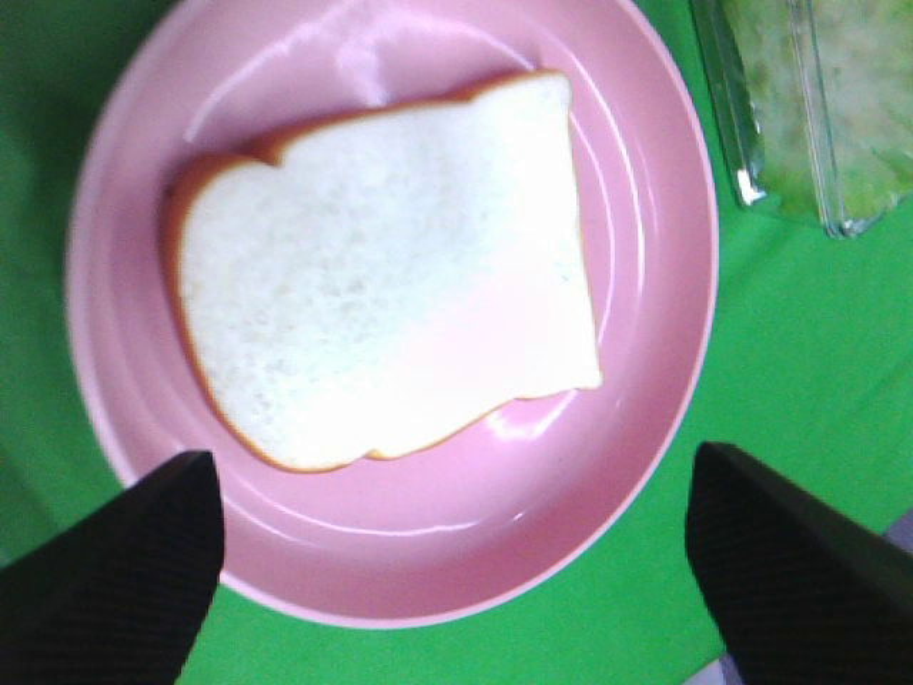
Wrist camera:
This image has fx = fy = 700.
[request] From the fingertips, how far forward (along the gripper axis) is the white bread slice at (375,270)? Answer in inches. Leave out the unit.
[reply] 3.5
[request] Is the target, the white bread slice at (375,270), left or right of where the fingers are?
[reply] left
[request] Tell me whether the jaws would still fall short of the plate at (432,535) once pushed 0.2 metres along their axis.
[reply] No
